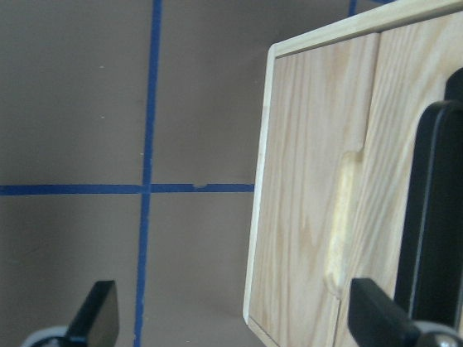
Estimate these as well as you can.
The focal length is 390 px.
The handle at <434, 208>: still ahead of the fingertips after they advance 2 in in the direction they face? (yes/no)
Yes

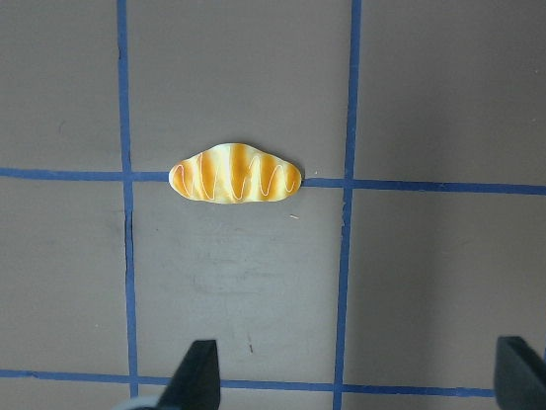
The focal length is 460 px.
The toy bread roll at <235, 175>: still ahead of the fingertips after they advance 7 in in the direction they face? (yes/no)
Yes

